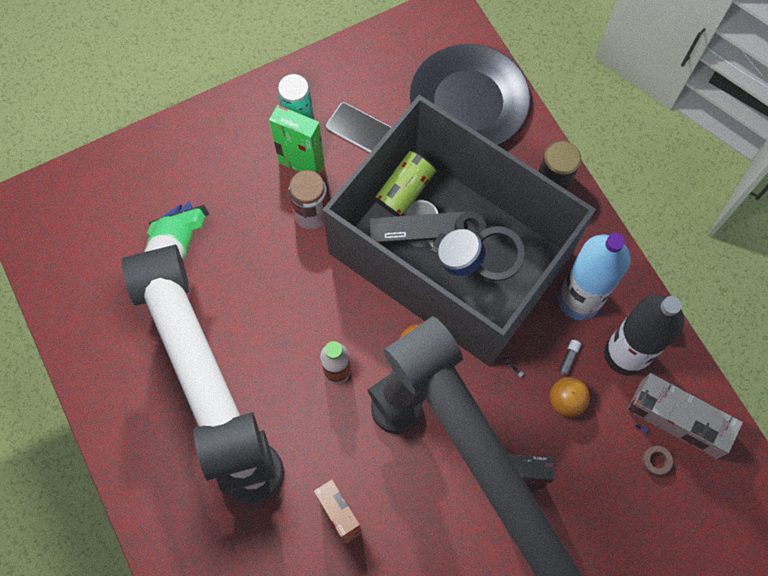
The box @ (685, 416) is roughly 0.3ft across.
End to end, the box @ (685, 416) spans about 0.6ft.
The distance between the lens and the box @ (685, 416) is 5.7ft.
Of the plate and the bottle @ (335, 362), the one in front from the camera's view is the bottle.
